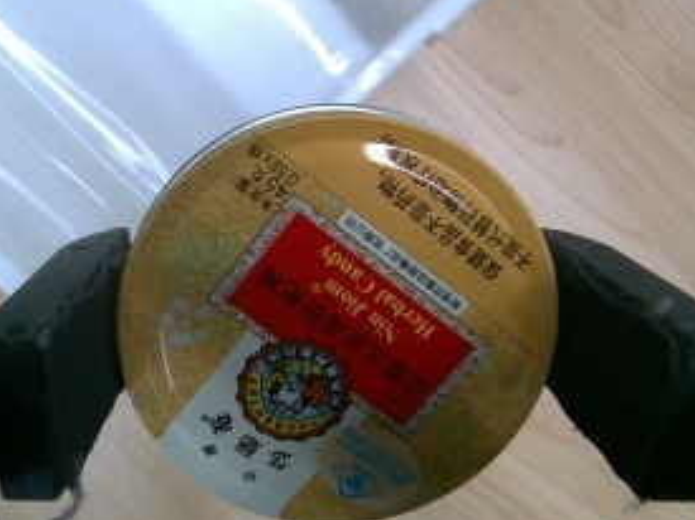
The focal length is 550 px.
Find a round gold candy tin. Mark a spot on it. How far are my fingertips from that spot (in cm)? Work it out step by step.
Where the fingertips would meet: pixel (327, 274), depth: about 11.2 cm
Round gold candy tin: pixel (339, 309), depth: about 7.5 cm
Forward = object depth - fingertip depth = 7.5 - 11.2 = -3.7 cm
Right of the fingertips: about -0.1 cm
Down from the fingertips: about 0.2 cm
Straight-line distance = sqrt(forward^2 + right^2 + down^2) = sqrt((-3.7)^2 + (-0.1)^2 + 0.2^2) = 3.7 cm
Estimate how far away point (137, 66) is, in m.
0.26
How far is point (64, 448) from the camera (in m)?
0.07
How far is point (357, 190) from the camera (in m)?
0.07
